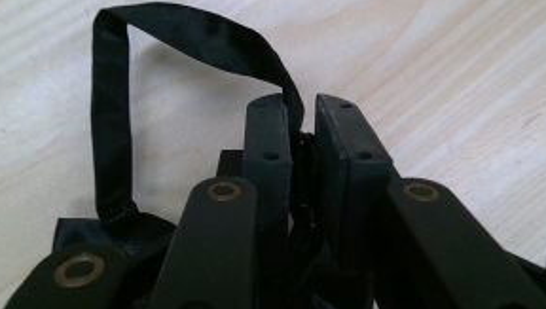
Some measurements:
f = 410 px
The point at 163,99 is how far from the black ribbon seen at 156,27 (cm)? Number only. 3.1
Say the depth of the black ribbon seen at 156,27. (in cm) Number only. 11.1
Compute the depth of the point at 203,110 in camera coordinates. (in cm) Number only. 13.7
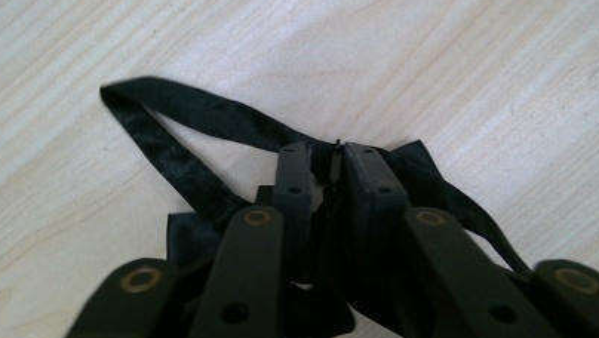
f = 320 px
The black fabric strap seen at 174,163 is how far from the point at 65,221 (cm)? Number only. 5.1
Say the depth of the black fabric strap seen at 174,163. (in cm) Number only. 11.7
Compute the depth of the point at 267,9 in camera coordinates. (in cm) Number only. 11.7
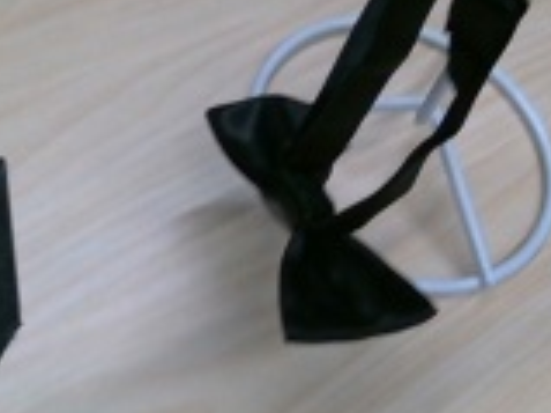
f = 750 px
The point at 19,133 is how far from the point at 15,150 (cm)? Number only. 0.8
Say the depth of the point at 32,310. (in cm) Number only. 25.2
Compute the depth of the point at 351,78 in camera coordinates. (in cm) Number only. 20.5
